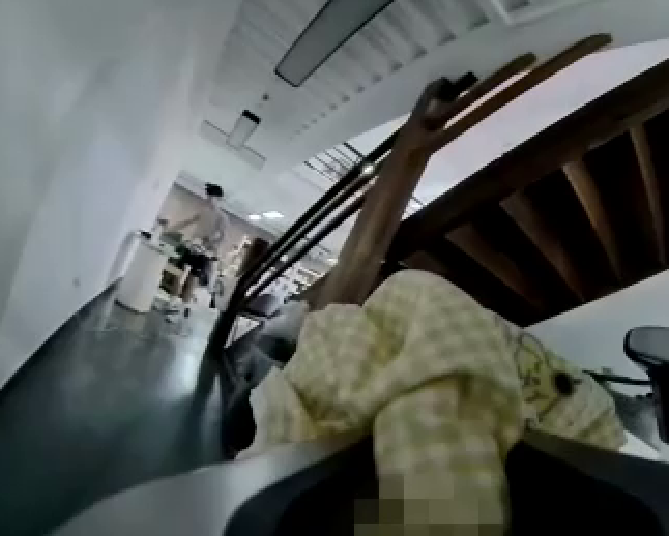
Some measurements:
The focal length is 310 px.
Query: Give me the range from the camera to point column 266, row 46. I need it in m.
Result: 2.22 meters.
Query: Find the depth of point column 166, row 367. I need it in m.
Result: 2.34 meters.
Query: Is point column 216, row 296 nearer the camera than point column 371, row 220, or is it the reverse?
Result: Point column 371, row 220.
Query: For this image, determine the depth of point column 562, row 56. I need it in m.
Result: 0.87 meters.
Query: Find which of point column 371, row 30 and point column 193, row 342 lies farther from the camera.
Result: Point column 193, row 342.
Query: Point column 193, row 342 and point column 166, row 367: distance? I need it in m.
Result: 0.84 meters.
